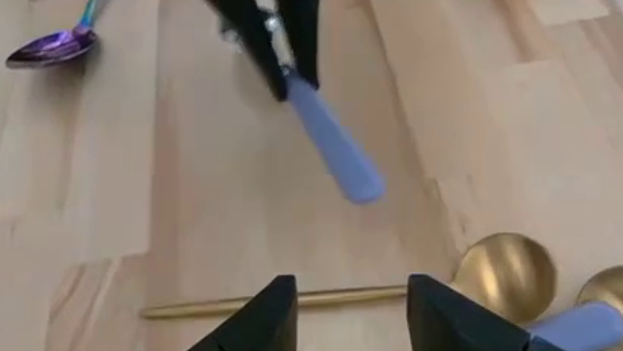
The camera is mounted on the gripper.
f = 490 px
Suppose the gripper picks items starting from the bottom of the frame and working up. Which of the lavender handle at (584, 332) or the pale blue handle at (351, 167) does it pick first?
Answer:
the lavender handle
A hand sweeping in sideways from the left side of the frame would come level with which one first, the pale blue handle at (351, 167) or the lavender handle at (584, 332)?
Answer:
the pale blue handle
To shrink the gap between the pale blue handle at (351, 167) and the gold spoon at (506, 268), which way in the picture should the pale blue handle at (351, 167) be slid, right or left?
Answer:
right
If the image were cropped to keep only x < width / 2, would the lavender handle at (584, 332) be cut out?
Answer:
yes
